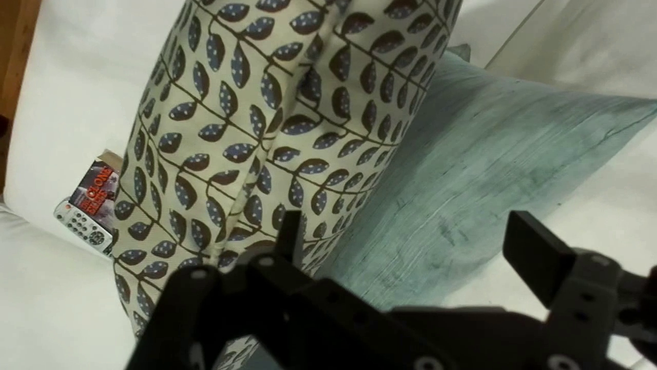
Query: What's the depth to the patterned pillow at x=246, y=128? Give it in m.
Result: About 0.224 m
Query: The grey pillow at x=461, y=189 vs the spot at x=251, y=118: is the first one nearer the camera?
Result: Nope
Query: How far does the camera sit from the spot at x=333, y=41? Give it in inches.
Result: About 7.8 in
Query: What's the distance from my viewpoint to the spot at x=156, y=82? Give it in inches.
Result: About 9.7 in
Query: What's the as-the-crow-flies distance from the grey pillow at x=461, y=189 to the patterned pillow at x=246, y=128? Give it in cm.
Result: About 16.7 cm
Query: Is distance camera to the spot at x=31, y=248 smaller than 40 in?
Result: Yep
